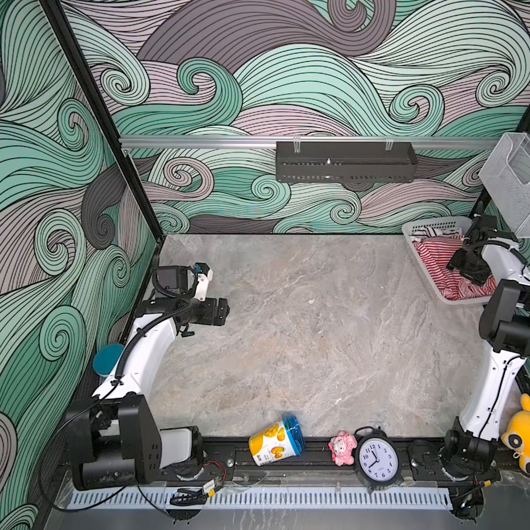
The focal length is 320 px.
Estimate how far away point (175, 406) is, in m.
0.839
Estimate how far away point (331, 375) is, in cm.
89.1
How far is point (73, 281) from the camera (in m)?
0.809
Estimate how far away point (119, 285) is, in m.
1.015
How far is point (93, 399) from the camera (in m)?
0.417
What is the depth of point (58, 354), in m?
0.760
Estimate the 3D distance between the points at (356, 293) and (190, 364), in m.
0.555
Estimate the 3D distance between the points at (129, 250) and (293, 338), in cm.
62.5
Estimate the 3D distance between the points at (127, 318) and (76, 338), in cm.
23.4
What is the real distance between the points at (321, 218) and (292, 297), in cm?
34.5
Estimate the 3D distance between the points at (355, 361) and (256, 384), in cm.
28.5
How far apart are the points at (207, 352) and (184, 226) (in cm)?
53.9
